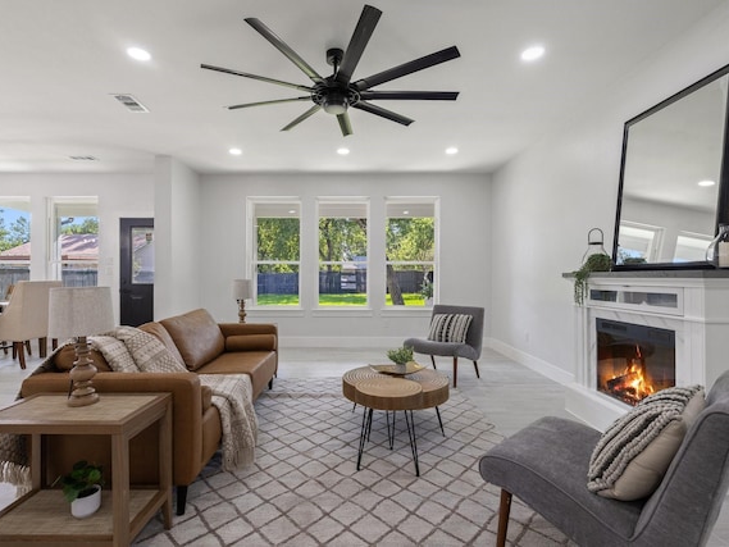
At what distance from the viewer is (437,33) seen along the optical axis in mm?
2505

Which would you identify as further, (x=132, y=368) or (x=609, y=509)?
(x=132, y=368)

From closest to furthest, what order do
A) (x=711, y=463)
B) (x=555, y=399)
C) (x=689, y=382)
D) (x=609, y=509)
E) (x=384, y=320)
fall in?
(x=711, y=463), (x=609, y=509), (x=689, y=382), (x=555, y=399), (x=384, y=320)

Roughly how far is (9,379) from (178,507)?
3808 mm

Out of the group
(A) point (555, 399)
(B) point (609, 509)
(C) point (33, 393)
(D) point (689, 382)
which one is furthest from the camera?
(A) point (555, 399)

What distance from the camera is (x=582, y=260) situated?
3.58 m

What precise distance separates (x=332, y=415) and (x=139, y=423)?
1850 millimetres

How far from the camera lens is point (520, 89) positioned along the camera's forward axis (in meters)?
3.23

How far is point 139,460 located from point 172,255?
376 centimetres

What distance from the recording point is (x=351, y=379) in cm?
275

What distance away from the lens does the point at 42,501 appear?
1.59 m

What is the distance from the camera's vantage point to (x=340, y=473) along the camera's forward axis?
7.38 ft

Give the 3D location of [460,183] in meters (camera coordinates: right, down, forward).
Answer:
(1.57, -1.47, 5.97)

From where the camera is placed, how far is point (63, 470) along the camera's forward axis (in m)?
1.72

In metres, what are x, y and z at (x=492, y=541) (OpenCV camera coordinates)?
(0.60, 1.25, 1.70)

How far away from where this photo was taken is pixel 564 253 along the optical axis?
12.9ft

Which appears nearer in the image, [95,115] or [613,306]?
[613,306]

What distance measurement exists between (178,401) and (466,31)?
288 cm

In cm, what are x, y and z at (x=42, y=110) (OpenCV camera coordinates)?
(-328, -166, 366)

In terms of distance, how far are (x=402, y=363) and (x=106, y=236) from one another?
18.7 feet

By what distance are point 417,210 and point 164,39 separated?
434 cm

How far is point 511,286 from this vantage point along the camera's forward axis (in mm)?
5254

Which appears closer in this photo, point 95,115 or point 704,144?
point 704,144
